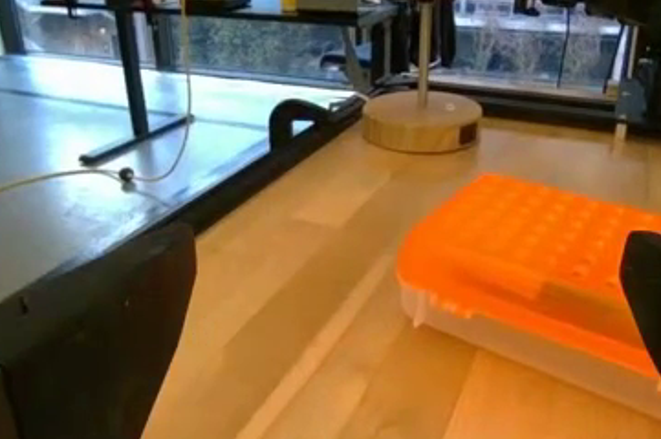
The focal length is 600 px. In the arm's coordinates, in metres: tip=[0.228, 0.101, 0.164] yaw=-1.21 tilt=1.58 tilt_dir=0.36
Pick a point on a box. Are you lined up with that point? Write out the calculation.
Box: at (594, 286)
Going straight down, the gripper lands: below the picture
Gap right in the picture ≈ 0.117 m
Gap up in the picture ≈ 0.177 m
Picture right, in the arm's axes = (cos(yaw), sin(yaw)) = (cos(-1.21), sin(-1.21)) = (0.353, -0.936)
Picture up, in the arm's axes = (-sin(yaw), cos(yaw)) = (0.936, 0.353)
Move = gap right × picture right + gap up × picture up = 0.117 × (0.353, -0.936) + 0.177 × (0.936, 0.353) = (0.207, -0.047) m
Goal = tip + move = (0.228, 0.101) + (0.207, -0.047) = (0.435, 0.054) m
Length of the move = √(0.207² + (-0.047)²) = 0.212 m
Lined up (within 0.02 m)? 0.212 ≥ 0.02, so no
